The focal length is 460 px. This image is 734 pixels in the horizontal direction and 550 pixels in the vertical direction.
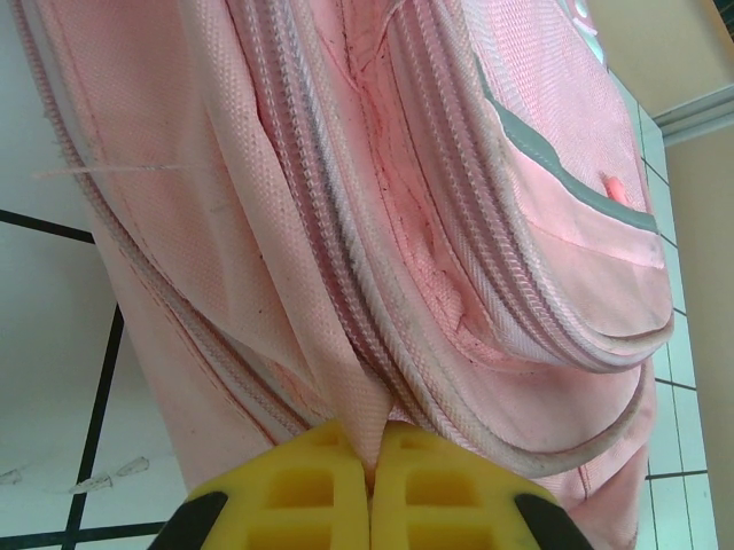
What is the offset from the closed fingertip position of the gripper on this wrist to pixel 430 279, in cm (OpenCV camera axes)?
(1.2, -3.4, 0.2)

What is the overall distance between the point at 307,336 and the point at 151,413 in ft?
0.41

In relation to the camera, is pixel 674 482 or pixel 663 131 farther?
pixel 663 131

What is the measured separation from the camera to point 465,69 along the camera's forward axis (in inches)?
3.20

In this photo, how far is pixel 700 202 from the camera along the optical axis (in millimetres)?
686

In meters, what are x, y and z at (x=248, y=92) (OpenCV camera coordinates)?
(-0.018, -0.028, 0.068)

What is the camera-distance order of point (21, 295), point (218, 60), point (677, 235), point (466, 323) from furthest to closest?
point (677, 235) → point (21, 295) → point (466, 323) → point (218, 60)

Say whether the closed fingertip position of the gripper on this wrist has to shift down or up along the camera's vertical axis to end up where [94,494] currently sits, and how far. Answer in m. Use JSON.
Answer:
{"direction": "down", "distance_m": 0.040}

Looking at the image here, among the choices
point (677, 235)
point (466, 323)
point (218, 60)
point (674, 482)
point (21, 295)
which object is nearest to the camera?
point (218, 60)

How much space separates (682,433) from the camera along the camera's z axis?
534mm

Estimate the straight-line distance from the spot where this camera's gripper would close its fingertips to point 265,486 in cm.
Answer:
3.1

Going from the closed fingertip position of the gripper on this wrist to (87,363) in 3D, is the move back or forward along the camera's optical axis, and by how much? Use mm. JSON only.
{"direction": "forward", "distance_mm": 65}

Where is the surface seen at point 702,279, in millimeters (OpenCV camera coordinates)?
(495, 2, 658)

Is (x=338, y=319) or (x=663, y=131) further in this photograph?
(x=663, y=131)

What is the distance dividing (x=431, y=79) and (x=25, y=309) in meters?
0.15

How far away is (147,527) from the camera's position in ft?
0.53

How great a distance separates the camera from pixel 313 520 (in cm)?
5.9

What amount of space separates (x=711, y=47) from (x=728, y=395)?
1.538ft

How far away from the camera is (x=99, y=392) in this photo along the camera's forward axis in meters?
0.16

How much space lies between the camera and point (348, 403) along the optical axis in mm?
74

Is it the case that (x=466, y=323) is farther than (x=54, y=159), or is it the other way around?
(x=54, y=159)

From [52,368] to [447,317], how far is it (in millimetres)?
137

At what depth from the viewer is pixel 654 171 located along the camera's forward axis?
64.4 centimetres

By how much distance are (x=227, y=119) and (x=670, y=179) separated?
2.767ft

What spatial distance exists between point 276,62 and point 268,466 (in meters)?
0.06

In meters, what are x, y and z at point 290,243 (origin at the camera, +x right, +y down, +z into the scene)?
(-0.012, -0.005, 0.072)

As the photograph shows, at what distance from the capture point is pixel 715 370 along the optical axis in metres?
0.62
